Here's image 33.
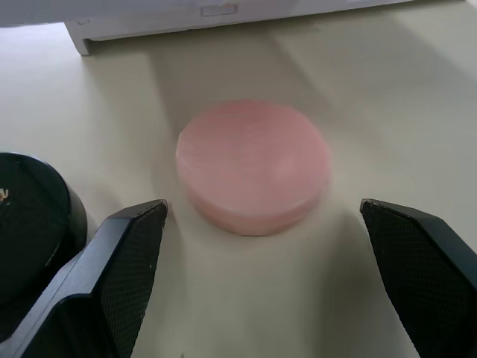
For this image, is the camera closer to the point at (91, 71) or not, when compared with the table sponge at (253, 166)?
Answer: No.
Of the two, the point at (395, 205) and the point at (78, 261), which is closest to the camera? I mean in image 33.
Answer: point at (78, 261)
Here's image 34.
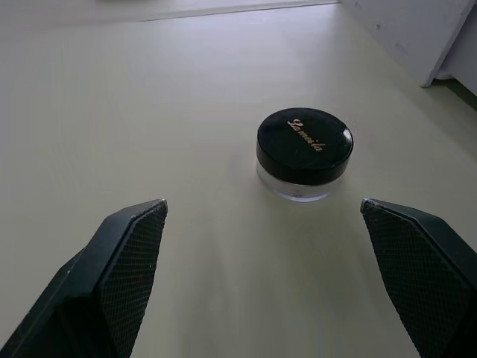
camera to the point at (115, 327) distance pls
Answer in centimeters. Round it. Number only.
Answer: 6
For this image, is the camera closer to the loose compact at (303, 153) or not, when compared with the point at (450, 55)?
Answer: Yes.
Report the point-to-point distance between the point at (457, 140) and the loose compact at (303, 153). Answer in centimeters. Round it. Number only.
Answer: 12
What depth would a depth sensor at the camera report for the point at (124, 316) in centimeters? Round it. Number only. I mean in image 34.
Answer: 7
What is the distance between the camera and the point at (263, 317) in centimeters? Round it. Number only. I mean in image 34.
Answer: 12
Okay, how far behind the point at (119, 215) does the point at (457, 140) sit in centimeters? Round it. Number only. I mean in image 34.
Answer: 11
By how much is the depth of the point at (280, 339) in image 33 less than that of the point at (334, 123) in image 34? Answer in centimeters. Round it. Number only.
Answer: 8
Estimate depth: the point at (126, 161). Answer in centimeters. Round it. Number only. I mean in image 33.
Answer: 11
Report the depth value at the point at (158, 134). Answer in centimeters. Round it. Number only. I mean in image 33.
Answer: 12
